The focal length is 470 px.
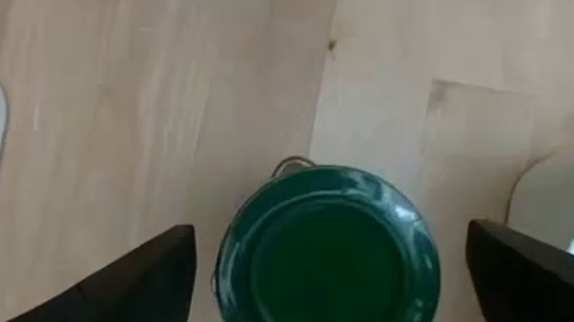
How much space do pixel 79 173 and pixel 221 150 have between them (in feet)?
0.199

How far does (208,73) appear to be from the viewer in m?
0.201

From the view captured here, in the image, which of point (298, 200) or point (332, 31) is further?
point (332, 31)

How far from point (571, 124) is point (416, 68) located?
0.235 ft

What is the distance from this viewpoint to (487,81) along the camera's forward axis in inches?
8.03

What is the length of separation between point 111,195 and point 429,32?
153mm

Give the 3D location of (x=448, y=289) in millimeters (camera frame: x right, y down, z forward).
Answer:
(68, 54, 197)

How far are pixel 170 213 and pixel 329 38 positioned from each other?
0.101 metres

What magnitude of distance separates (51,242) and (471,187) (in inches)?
7.00

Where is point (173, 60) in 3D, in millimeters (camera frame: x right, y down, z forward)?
(-49, -43, 201)

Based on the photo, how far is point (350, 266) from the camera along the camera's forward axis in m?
0.089

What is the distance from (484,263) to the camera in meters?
0.093

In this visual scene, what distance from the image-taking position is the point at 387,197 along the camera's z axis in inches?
3.58

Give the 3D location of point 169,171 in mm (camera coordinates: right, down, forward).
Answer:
(-49, 5, 198)

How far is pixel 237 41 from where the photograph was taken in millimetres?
203

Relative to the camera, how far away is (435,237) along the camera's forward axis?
0.198m

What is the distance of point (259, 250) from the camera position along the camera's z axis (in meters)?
0.088

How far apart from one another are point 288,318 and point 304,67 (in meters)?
0.135

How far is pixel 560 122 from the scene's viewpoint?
0.204 meters
